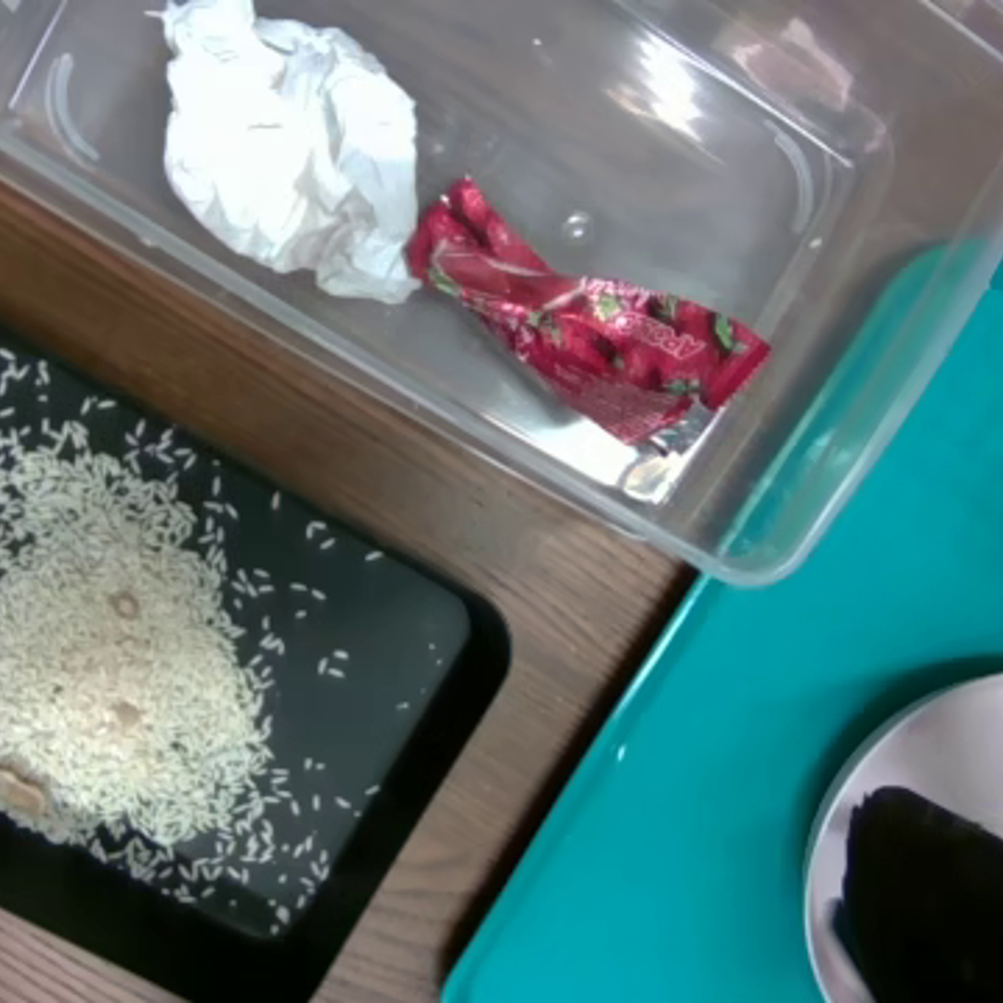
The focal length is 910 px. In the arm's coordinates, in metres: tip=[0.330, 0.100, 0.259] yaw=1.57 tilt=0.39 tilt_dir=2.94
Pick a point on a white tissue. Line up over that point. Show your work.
White tissue: at (291, 137)
Going straight down, the gripper lands at: (365, 539)
Offset right in the image ≈ -0.026 m
Offset up in the image ≈ 0.141 m
Image right, in the arm's axes = (cos(yaw), sin(yaw)) = (cos(1.57), sin(1.57)) = (0.001, 1.000)
Image up, in the arm's axes = (-sin(yaw), cos(yaw)) = (-1.000, 0.001)
Move = offset right * image right + offset up * image up = -0.026 * (0.001, 1.000) + 0.141 * (-1.000, 0.001) = (-0.141, -0.026) m
Target = tip + move = (0.330, 0.100) + (-0.141, -0.026) = (0.189, 0.074) m
Length of the move = sqrt((-0.141)^2 + (-0.026)^2) = 0.143 m
Lined up already (within 0.02 m)? 0.143 >= 0.02, so no
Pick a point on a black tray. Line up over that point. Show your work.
Black tray: at (383, 725)
Going straight down, the gripper lands at: (365, 539)
Offset right in the image ≈ 0.008 m
Offset up in the image ≈ -0.076 m
Image right, in the arm's axes = (cos(yaw), sin(yaw)) = (cos(1.57), sin(1.57)) = (0.001, 1.000)
Image up, in the arm's axes = (-sin(yaw), cos(yaw)) = (-1.000, 0.001)
Move = offset right * image right + offset up * image up = 0.008 * (0.001, 1.000) + (-0.076) * (-1.000, 0.001) = (0.076, 0.008) m
Target = tip + move = (0.330, 0.100) + (0.076, 0.008) = (0.406, 0.108) m
Length of the move = sqrt(0.076^2 + 0.008^2) = 0.076 m
Lined up already (within 0.02 m)? 0.076 >= 0.02, so no
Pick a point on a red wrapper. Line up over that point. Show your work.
Red wrapper: at (636, 352)
Going straight down, the gripper lands at: (365, 539)
Offset right in the image ≈ 0.091 m
Offset up in the image ≈ 0.070 m
Image right, in the arm's axes = (cos(yaw), sin(yaw)) = (cos(1.57), sin(1.57)) = (0.001, 1.000)
Image up, in the arm's axes = (-sin(yaw), cos(yaw)) = (-1.000, 0.001)
Move = offset right * image right + offset up * image up = 0.091 * (0.001, 1.000) + 0.070 * (-1.000, 0.001) = (-0.070, 0.091) m
Target = tip + move = (0.330, 0.100) + (-0.070, 0.091) = (0.260, 0.191) m
Length of the move = sqrt((-0.070)^2 + 0.091^2) = 0.115 m
Lined up already (within 0.02 m)? 0.115 >= 0.02, so no
